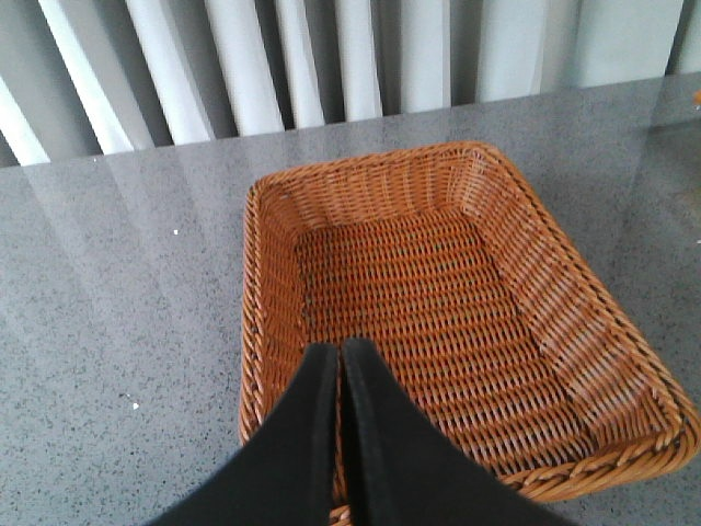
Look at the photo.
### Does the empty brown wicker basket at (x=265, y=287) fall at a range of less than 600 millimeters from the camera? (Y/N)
Y

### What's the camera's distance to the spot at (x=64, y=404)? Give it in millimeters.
About 408 millimeters

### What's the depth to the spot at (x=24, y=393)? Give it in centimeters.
About 42.0 centimeters

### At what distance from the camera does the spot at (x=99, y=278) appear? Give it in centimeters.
About 51.8 centimeters

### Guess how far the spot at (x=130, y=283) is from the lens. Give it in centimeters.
About 50.9 centimeters

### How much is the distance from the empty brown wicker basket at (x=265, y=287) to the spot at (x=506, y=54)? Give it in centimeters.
About 46.9 centimeters

